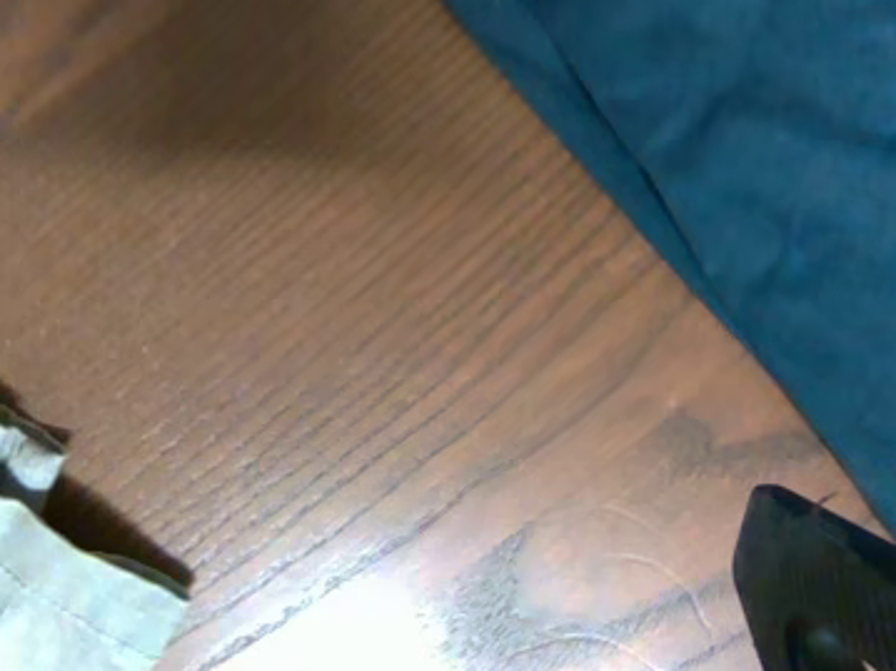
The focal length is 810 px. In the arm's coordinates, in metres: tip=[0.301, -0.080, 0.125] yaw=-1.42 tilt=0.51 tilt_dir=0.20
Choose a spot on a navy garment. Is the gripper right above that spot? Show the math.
Navy garment: at (802, 8)
Going straight down, the gripper lands at: (348, 426)
Gap right in the picture ≈ 0.129 m
Gap up in the picture ≈ 0.119 m
Picture right, in the arm's axes = (cos(yaw), sin(yaw)) = (cos(-1.42), sin(-1.42)) = (0.150, -0.989)
Picture up, in the arm's axes = (-sin(yaw), cos(yaw)) = (0.989, 0.150)
Move = gap right × picture right + gap up × picture up = 0.129 × (0.150, -0.989) + 0.119 × (0.989, 0.150) = (0.137, -0.110) m
Goal = tip + move = (0.301, -0.080) + (0.137, -0.110) = (0.438, -0.190) m
Length of the move = √(0.137² + (-0.110)²) = 0.176 m
Lined up (within 0.02 m)? 0.176 ≥ 0.02, so no
